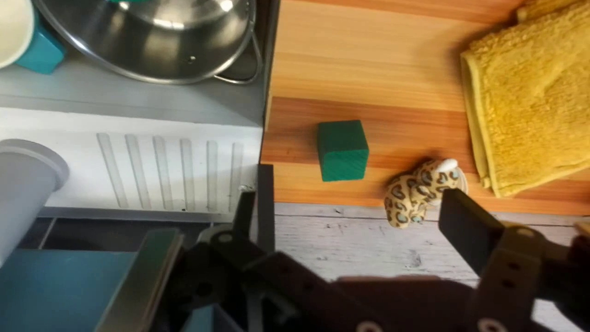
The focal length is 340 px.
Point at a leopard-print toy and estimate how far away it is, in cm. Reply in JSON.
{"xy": [401, 200], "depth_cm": 25.7}
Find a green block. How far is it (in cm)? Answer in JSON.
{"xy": [343, 150], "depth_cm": 21.2}
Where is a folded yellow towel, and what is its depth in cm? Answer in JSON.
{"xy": [530, 96], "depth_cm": 20.6}
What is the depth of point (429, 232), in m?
0.294
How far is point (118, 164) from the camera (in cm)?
24.6
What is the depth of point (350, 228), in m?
0.285
